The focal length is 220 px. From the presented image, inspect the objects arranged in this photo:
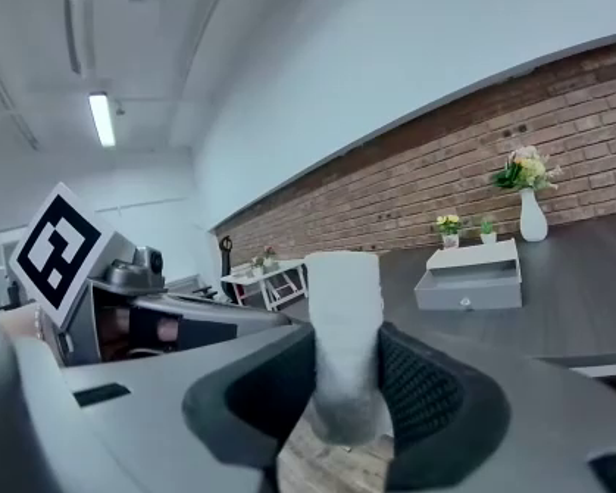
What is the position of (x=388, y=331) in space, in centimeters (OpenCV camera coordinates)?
(3.6, 4.1, 9.7)

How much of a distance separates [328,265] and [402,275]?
0.754 meters

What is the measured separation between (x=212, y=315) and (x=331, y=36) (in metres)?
1.571

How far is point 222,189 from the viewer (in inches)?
105.54

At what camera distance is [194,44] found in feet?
5.316

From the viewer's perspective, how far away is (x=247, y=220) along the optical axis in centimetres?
261.9

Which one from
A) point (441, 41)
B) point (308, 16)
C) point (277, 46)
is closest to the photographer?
point (441, 41)

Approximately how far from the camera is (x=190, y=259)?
11.161ft

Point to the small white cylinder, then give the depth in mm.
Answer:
(344,327), 101 mm

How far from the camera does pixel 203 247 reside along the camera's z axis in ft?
11.567

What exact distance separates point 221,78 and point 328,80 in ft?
6.018

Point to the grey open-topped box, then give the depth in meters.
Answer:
(469,274), 0.490 meters

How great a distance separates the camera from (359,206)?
134.8cm

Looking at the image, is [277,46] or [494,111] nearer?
[494,111]

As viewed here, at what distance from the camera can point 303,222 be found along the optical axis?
1821 millimetres

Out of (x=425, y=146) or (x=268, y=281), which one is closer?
(x=425, y=146)

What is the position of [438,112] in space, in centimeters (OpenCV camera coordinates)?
(61.1, -63.5, 81.7)

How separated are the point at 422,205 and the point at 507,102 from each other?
2.107ft

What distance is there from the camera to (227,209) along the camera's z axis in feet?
8.862
